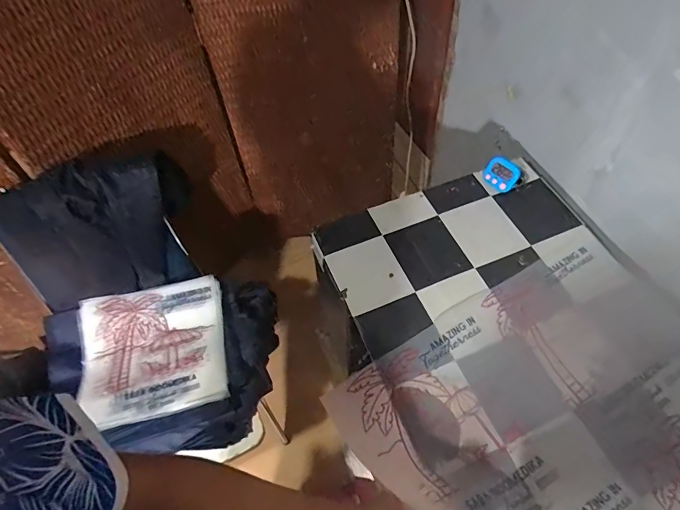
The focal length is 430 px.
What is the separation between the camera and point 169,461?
0.411 metres

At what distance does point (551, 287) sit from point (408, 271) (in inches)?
10.51

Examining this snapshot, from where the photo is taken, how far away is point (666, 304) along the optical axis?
0.758 m

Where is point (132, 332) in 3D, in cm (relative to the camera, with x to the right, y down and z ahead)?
(-50.4, 18.8, 105.3)

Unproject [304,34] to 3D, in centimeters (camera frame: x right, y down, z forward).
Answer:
(-10.1, -62.3, 122.0)

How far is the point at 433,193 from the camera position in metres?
0.927

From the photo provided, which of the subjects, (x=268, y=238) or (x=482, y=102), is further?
(x=268, y=238)

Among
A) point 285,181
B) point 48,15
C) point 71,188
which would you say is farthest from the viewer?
point 285,181

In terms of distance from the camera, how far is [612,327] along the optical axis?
29.42 inches

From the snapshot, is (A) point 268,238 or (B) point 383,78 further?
(A) point 268,238

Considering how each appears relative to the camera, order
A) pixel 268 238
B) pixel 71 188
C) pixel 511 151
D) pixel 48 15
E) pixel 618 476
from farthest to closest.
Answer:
pixel 268 238
pixel 511 151
pixel 71 188
pixel 48 15
pixel 618 476

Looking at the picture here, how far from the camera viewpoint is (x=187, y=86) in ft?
3.846

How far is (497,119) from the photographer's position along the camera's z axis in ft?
3.886

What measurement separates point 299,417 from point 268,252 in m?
0.696

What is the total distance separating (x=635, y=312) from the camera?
0.760 m

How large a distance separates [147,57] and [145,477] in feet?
3.212

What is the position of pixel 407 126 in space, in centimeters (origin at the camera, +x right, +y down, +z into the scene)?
(23.4, -44.7, 149.5)

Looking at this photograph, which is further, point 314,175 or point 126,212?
point 314,175

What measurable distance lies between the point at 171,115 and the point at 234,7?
0.325 m

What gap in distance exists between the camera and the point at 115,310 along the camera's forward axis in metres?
1.052

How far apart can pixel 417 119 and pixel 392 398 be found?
127.4cm

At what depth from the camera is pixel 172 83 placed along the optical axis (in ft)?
3.689

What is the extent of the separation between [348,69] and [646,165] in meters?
0.821
